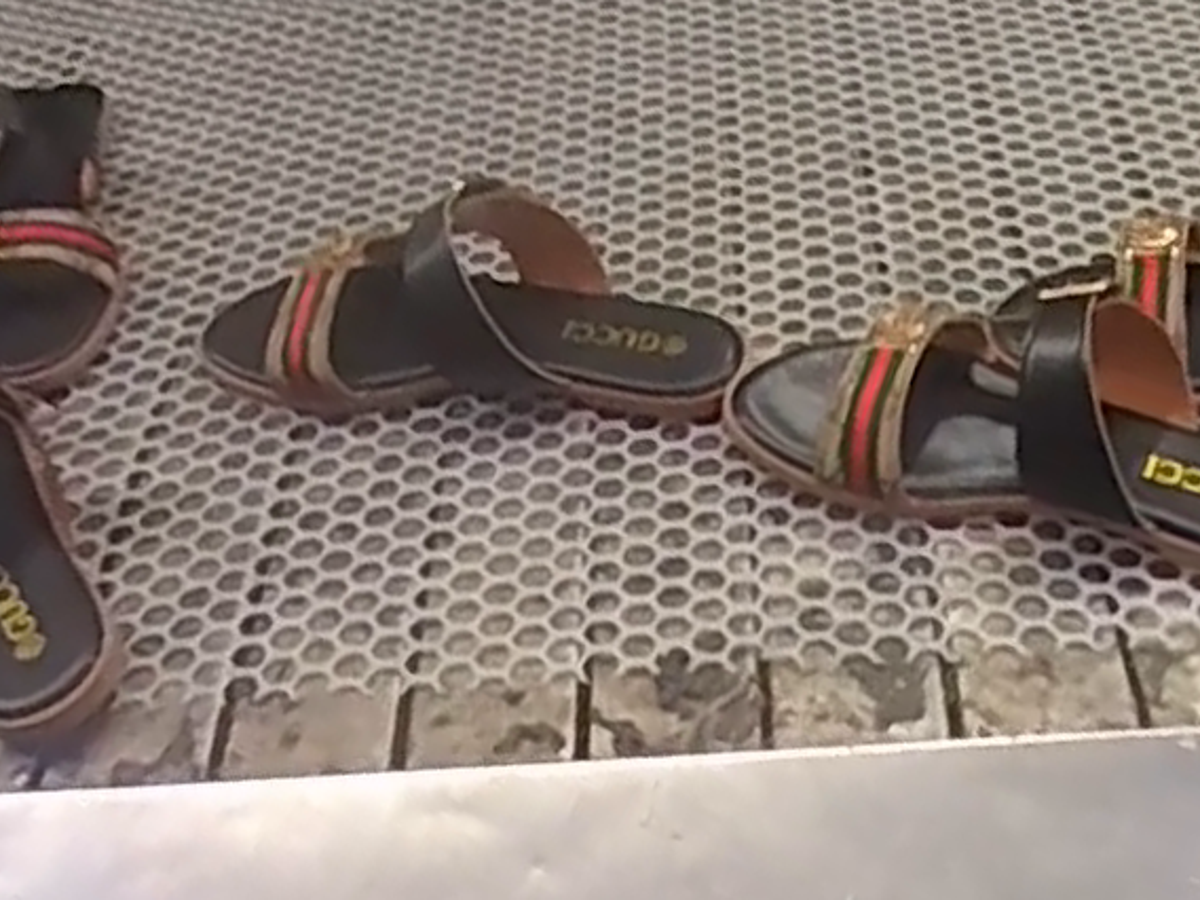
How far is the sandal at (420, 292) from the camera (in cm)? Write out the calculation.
Edge pixels: (204, 329), (741, 336)
Physical size ≈ 23.1 cm
Size in the image = sqrt((741 - 204)^2 + (336 - 329)^2) = 537 px
Focal length ≈ 1470 px
Depth = focal length * physical size / size in the image = 1470 * 23.1 / 537 = 63.2 cm
